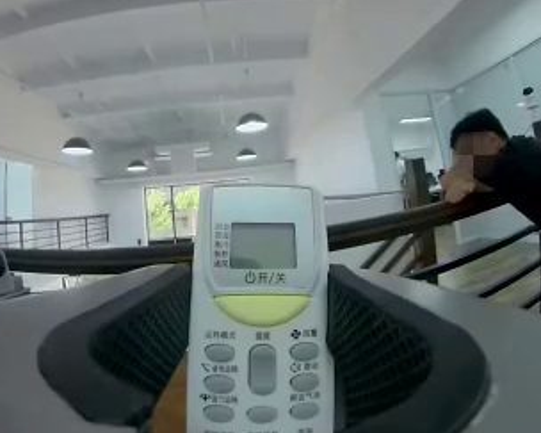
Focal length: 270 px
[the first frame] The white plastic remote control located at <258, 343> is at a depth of 9 cm.
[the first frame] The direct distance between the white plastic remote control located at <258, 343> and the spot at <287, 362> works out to 1 cm.
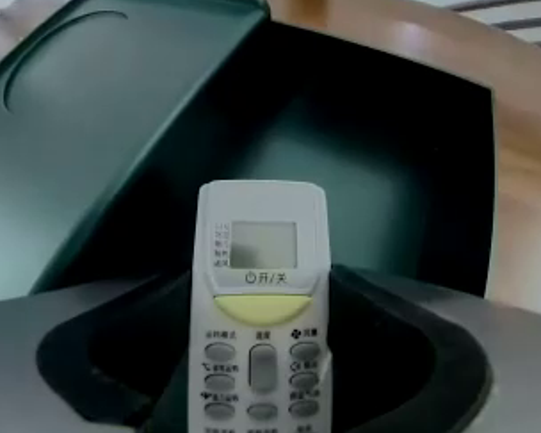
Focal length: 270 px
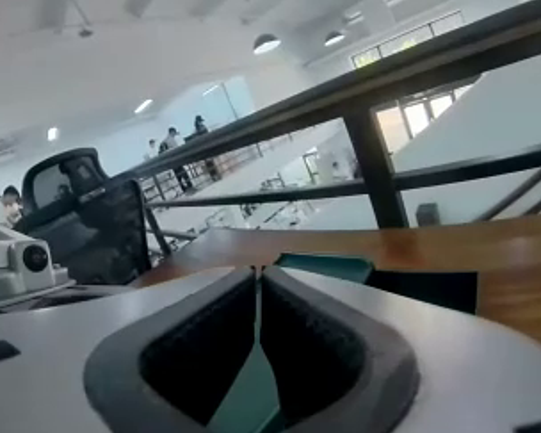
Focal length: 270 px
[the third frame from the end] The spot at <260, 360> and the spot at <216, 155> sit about 627 cm from each other.
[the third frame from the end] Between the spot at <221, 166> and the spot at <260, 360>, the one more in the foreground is the spot at <260, 360>.
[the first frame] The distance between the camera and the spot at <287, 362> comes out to 9 cm.
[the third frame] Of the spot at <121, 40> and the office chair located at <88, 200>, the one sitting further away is the spot at <121, 40>.
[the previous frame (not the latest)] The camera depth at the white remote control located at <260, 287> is 10 cm.
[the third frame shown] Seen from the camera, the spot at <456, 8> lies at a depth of 349 cm.
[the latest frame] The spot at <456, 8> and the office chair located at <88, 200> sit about 614 cm from each other.
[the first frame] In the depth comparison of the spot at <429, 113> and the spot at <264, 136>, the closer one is the spot at <429, 113>.
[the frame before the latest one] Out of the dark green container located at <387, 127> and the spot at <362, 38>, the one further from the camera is the spot at <362, 38>.
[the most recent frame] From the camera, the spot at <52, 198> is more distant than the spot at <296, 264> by 31 cm.
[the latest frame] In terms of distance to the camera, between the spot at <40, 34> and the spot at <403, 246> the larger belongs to the spot at <40, 34>.
